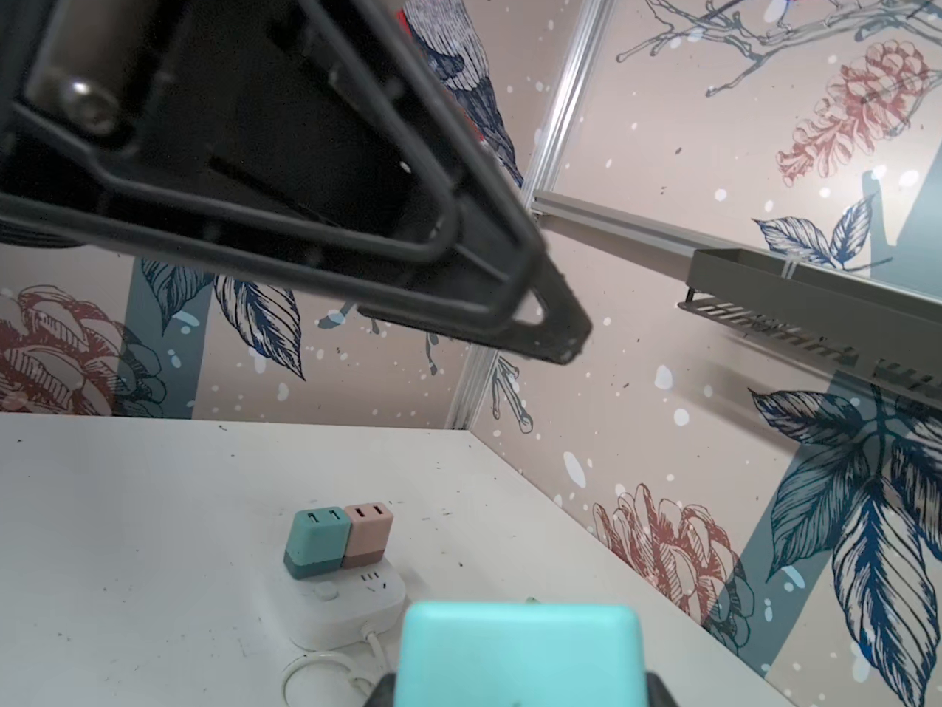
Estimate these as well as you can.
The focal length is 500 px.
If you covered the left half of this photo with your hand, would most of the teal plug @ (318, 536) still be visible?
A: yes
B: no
B: no
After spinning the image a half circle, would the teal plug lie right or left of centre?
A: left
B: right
B: right
